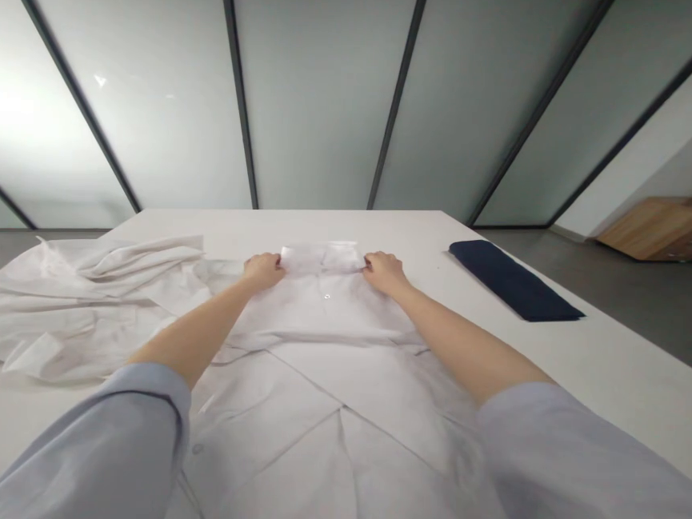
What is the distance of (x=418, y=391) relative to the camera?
358 mm

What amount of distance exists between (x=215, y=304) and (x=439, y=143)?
2177 mm

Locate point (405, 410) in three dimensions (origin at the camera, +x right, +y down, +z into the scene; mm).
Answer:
(72, 254, 331)

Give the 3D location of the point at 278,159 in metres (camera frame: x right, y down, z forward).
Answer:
(-0.507, -0.991, 1.795)

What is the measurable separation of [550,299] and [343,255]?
1.499 feet

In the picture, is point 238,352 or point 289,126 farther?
point 289,126

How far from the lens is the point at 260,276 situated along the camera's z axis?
42.1 centimetres

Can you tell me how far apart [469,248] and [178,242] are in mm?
748

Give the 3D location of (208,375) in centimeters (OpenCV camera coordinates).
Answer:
(-19.8, 22.1, 33.0)

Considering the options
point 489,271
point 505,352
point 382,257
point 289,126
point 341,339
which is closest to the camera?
point 505,352

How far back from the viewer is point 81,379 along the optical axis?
28.4 cm

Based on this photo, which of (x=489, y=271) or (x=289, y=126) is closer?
(x=489, y=271)

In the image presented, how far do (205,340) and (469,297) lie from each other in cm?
54.0

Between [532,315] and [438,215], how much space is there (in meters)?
0.551

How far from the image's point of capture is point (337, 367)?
367mm

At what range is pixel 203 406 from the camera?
0.957ft

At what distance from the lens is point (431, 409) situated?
338 millimetres

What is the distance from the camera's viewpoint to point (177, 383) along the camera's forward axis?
0.754 ft

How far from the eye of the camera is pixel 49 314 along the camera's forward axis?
32.3 cm

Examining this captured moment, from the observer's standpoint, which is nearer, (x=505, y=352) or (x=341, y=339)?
(x=505, y=352)

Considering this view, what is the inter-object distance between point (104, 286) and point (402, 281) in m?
0.516

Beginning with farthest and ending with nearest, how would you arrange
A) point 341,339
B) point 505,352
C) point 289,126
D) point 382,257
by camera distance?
point 289,126
point 382,257
point 341,339
point 505,352

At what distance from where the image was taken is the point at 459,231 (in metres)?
0.881
